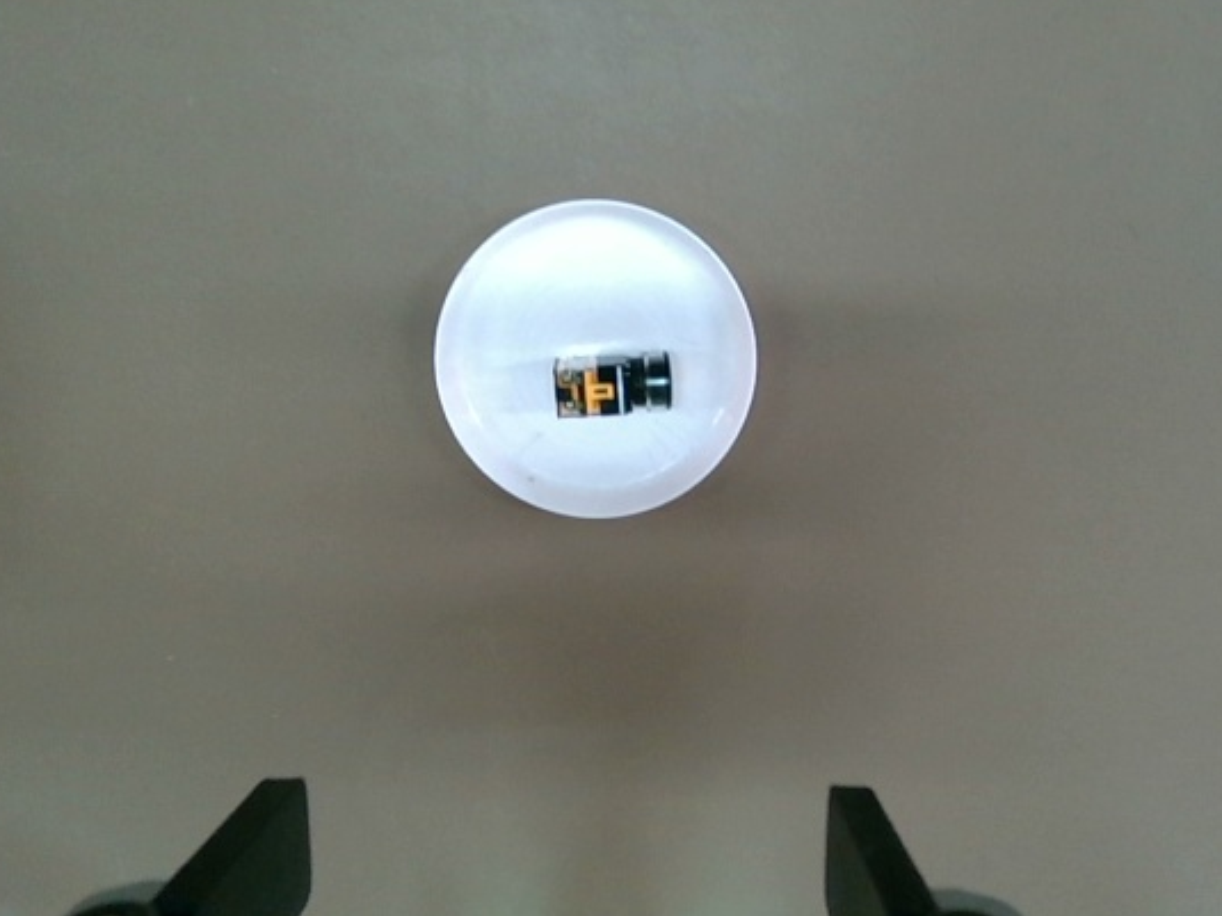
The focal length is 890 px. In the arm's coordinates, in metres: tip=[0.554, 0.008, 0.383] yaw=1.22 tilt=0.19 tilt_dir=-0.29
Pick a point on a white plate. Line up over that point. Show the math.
White plate: at (585, 277)
Spot straight below the gripper: (600, 396)
Error right in the picture ≈ -0.007 m
Error up in the picture ≈ 0.066 m
Picture right, in the arm's axes = (cos(yaw), sin(yaw)) = (cos(1.22), sin(1.22)) = (0.344, 0.939)
Picture up, in the arm's axes = (-sin(yaw), cos(yaw)) = (-0.939, 0.344)
Move = error right * picture right + error up * picture up = -0.007 * (0.344, 0.939) + 0.066 * (-0.939, 0.344) = (-0.064, 0.016) m
Target = tip + move = (0.554, 0.008) + (-0.064, 0.016) = (0.490, 0.024) m
Length of the move = sqrt((-0.064)^2 + 0.016^2) = 0.066 m
Lined up already (within 0.02 m)? 0.066 >= 0.02, so no
